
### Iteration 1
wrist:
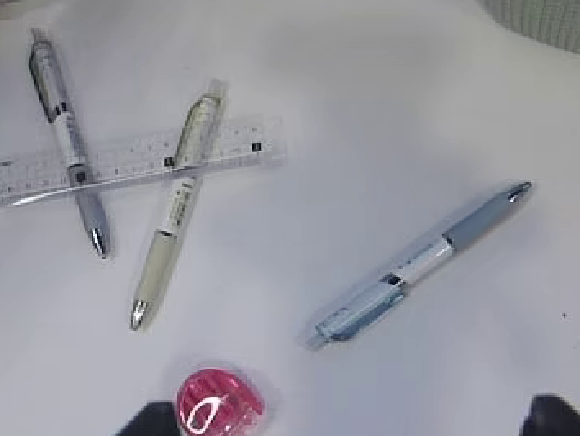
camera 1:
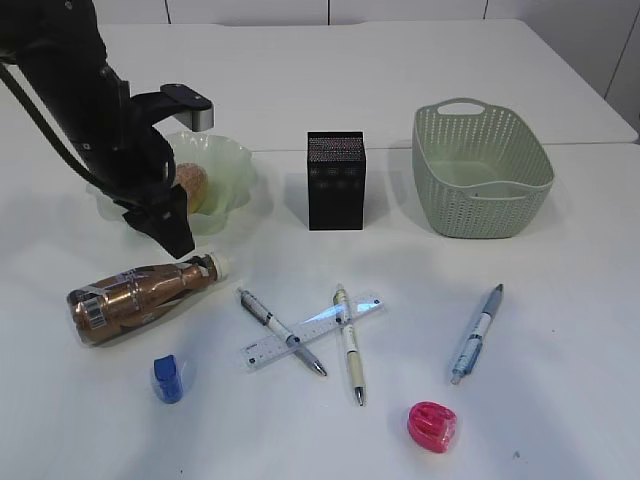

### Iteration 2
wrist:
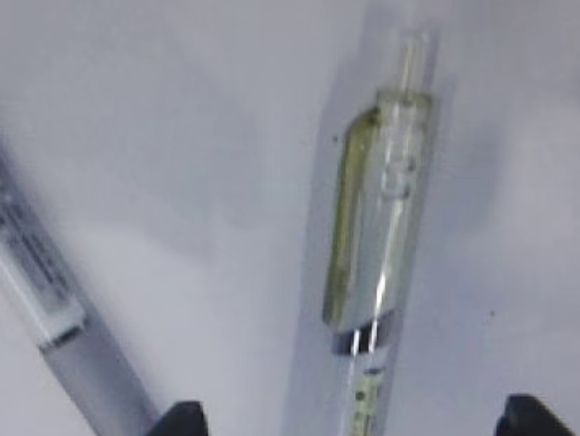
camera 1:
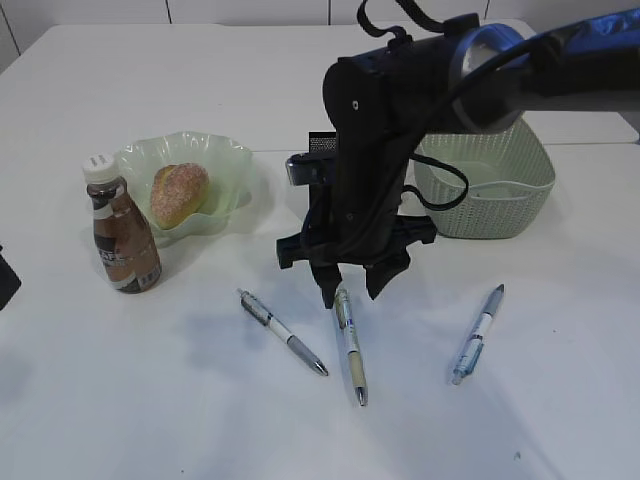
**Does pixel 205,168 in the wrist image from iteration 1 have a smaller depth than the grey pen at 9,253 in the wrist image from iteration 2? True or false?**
False.

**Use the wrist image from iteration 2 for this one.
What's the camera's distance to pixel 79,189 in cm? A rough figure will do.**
17 cm.

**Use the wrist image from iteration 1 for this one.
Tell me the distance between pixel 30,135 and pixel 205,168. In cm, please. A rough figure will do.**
11 cm.

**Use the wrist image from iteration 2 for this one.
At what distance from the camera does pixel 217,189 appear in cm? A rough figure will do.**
17 cm.

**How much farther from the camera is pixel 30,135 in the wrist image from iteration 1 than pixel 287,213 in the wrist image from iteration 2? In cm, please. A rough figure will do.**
32 cm.

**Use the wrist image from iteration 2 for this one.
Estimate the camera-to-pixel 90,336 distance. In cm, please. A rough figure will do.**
17 cm.

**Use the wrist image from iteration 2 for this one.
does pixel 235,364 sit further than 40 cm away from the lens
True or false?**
False.

